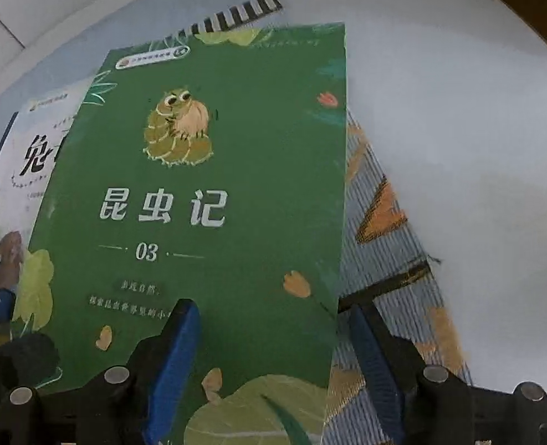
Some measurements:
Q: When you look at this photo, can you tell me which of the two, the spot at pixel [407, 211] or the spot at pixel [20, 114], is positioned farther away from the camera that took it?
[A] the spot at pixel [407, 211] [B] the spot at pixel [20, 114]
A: [B] the spot at pixel [20, 114]
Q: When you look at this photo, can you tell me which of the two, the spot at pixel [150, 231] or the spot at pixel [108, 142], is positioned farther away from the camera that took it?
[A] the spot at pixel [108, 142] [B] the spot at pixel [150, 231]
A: [A] the spot at pixel [108, 142]
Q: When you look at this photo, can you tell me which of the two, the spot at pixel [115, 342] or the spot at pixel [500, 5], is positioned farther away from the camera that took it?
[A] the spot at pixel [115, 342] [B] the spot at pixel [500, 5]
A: [B] the spot at pixel [500, 5]
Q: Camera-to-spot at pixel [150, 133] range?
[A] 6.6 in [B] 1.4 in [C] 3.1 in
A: [A] 6.6 in
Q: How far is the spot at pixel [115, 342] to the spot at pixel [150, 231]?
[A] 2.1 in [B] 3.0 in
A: [A] 2.1 in
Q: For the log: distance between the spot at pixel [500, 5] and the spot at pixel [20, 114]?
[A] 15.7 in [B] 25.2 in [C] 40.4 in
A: [A] 15.7 in
